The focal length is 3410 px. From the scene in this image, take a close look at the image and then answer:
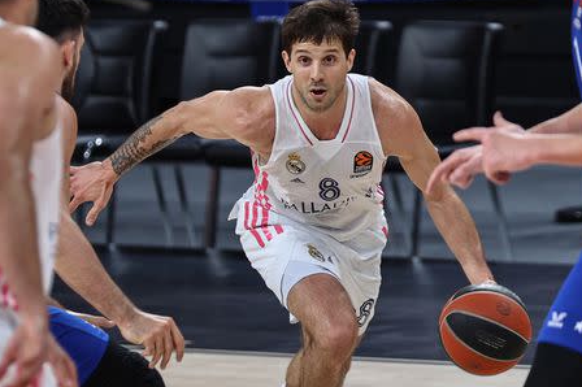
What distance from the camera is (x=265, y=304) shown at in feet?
50.4

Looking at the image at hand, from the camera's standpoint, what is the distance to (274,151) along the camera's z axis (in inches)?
390

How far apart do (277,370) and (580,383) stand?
6109mm

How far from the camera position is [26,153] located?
532 centimetres

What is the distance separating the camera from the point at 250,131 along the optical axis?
9919 millimetres

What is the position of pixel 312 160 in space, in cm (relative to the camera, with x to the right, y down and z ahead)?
(6, -10, 982)

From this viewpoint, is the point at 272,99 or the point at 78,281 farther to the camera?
the point at 272,99

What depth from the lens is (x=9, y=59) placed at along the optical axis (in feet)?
17.5

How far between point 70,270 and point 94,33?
10.9 m

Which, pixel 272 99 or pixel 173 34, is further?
pixel 173 34

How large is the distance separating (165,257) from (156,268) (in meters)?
0.58

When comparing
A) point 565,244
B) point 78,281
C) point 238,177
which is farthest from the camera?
point 238,177

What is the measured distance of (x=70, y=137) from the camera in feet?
24.0

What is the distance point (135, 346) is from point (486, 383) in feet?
7.03

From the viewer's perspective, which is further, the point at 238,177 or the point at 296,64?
the point at 238,177

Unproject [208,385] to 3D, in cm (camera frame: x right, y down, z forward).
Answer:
(-30, 69, 1221)

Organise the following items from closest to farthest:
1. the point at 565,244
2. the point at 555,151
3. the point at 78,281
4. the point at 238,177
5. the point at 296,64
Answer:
1. the point at 555,151
2. the point at 78,281
3. the point at 296,64
4. the point at 565,244
5. the point at 238,177

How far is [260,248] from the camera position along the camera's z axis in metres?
9.82

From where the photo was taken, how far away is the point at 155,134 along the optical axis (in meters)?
9.89

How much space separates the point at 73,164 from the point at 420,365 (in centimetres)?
459

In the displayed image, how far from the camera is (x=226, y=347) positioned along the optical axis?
44.5 feet

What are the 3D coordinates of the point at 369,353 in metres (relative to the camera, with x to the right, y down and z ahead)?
(0.31, 0.63, 13.38)

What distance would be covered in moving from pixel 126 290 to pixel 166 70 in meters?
9.04
